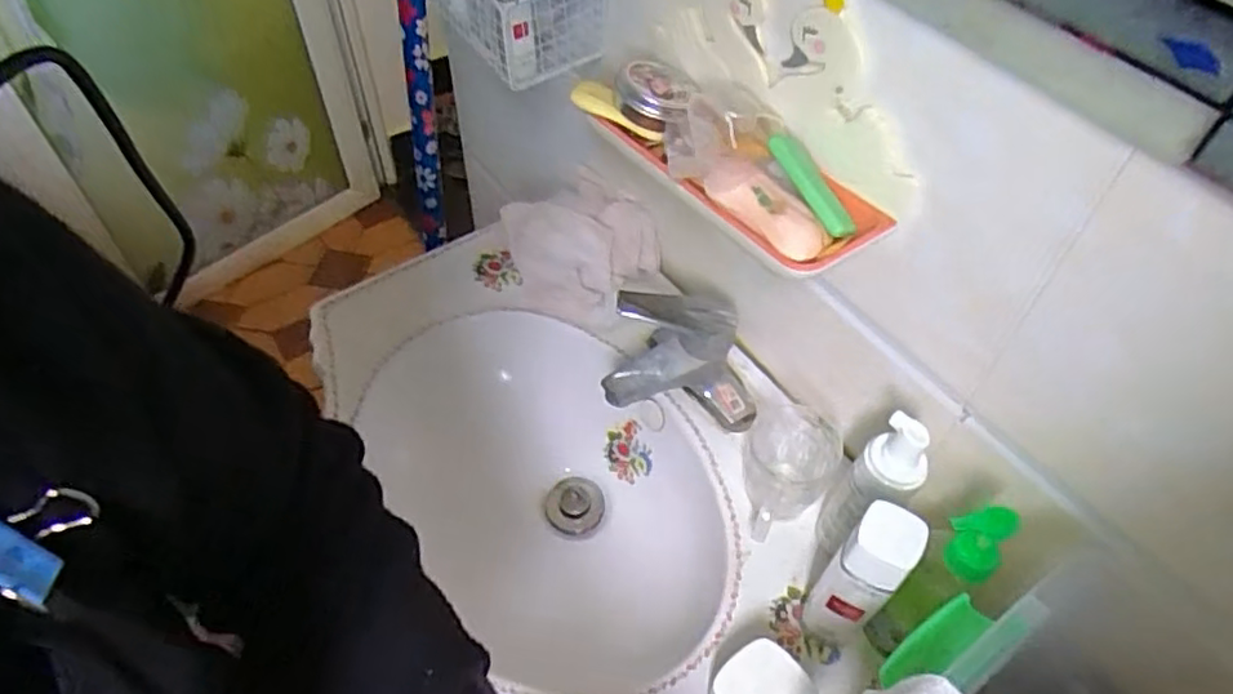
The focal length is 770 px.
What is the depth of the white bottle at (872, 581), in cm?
52.8
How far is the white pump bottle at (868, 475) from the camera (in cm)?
57.2
